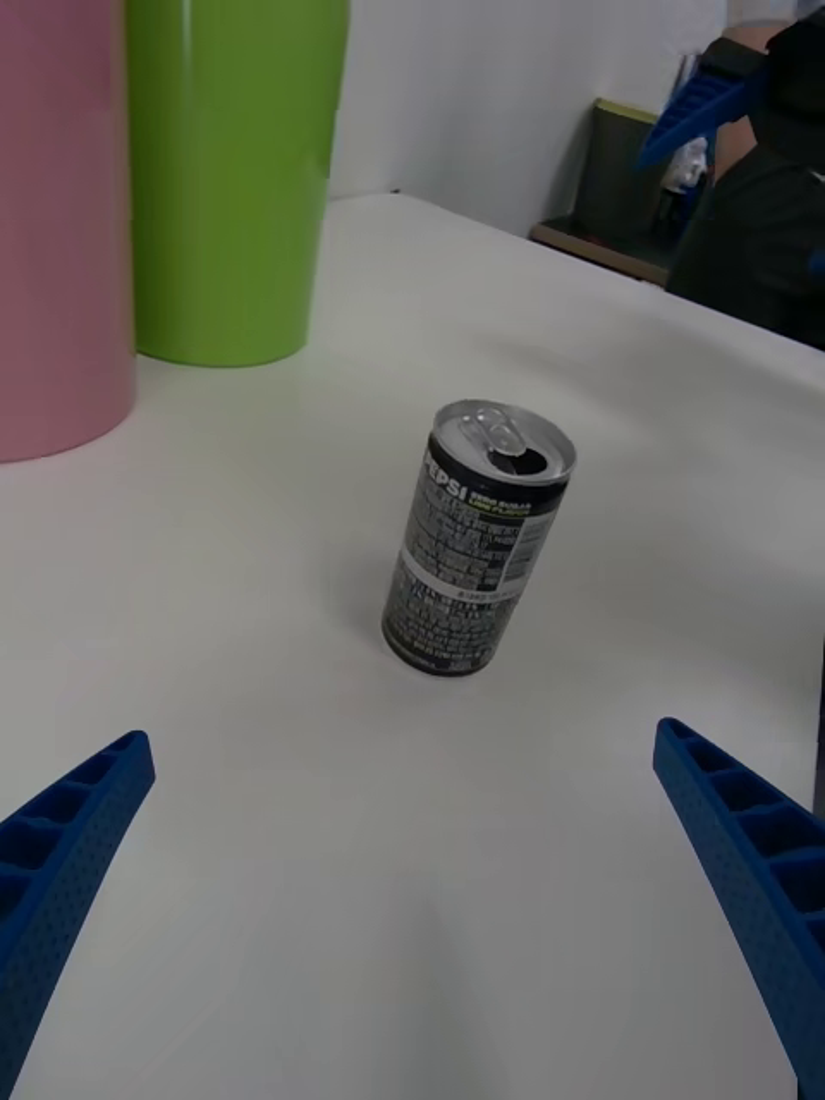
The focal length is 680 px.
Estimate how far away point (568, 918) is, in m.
0.21
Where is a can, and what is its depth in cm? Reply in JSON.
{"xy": [485, 494], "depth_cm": 22.4}
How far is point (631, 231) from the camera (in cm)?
153.4
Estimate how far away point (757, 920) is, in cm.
9.9
